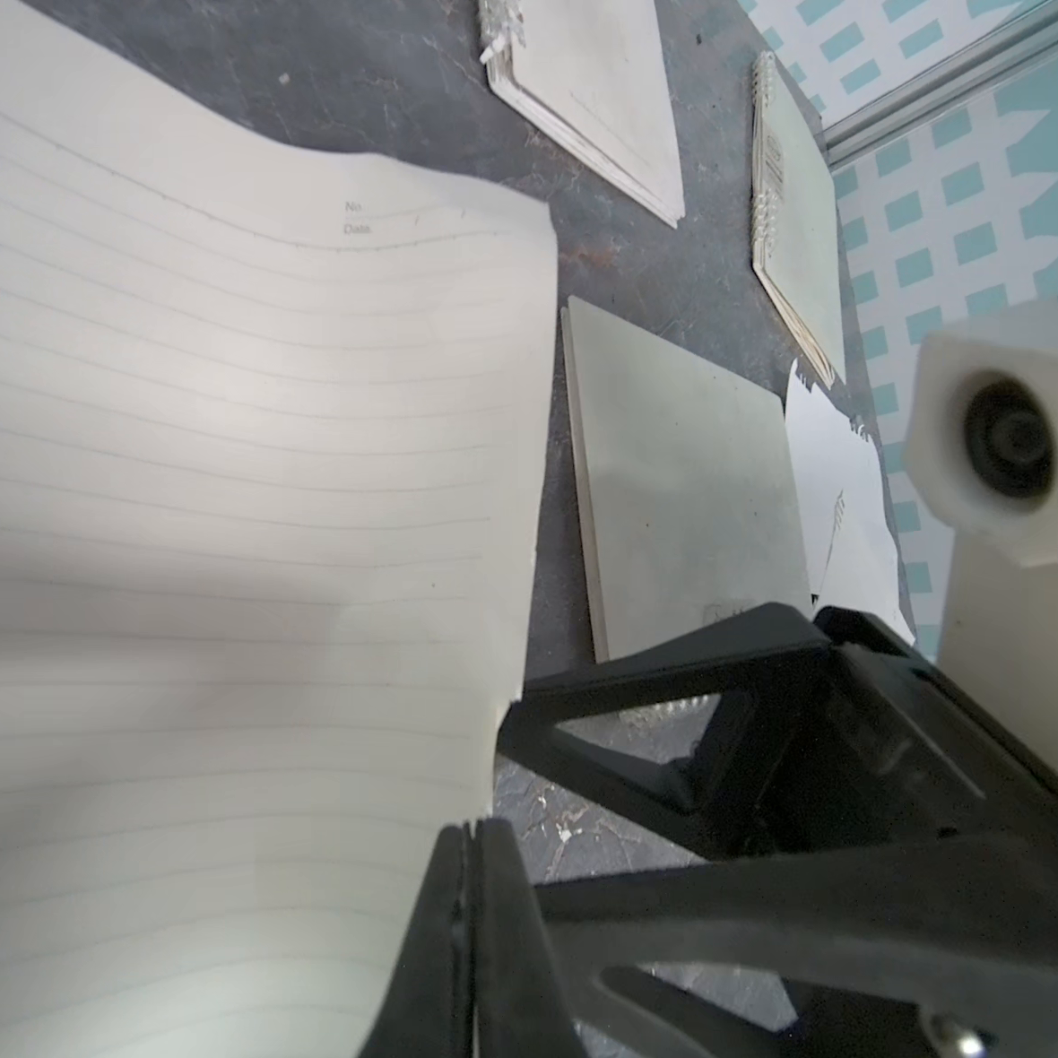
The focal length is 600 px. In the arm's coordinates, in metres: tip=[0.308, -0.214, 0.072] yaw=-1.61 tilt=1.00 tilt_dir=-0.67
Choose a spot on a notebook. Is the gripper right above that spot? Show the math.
Notebook: pixel (571, 57)
Going straight down, the gripper lands at: (293, 816)
Error right in the image ≈ 0.097 m
Error up in the image ≈ 0.273 m
Image right, in the arm's axes = (cos(yaw), sin(yaw)) = (cos(-1.61), sin(-1.61)) = (-0.039, -0.999)
Image up, in the arm's axes = (-sin(yaw), cos(yaw)) = (0.999, -0.039)
Move = error right · image right + error up · image up = 0.097 · (-0.039, -0.999) + 0.273 · (0.999, -0.039) = (0.269, -0.108) m
Target = tip + move = (0.308, -0.214) + (0.269, -0.108) = (0.577, -0.322) m
Length of the move = √(0.269² + (-0.108)²) = 0.290 m
Lined up (within 0.02 m)? 0.290 ≥ 0.02, so no
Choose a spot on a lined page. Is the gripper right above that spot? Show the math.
Lined page: pixel (74, 390)
Going straight down, the gripper lands at: (293, 816)
Error right in the image ≈ -0.055 m
Error up in the image ≈ 0.078 m
Image right, in the arm's axes = (cos(yaw), sin(yaw)) = (cos(-1.61), sin(-1.61)) = (-0.039, -0.999)
Image up, in the arm's axes = (-sin(yaw), cos(yaw)) = (0.999, -0.039)
Move = error right · image right + error up · image up = -0.055 · (-0.039, -0.999) + 0.078 · (0.999, -0.039) = (0.080, 0.052) m
Target = tip + move = (0.308, -0.214) + (0.080, 0.052) = (0.388, -0.162) m
Length of the move = √(0.080² + 0.052²) = 0.095 m
Lined up (within 0.02 m)? 0.095 ≥ 0.02, so no
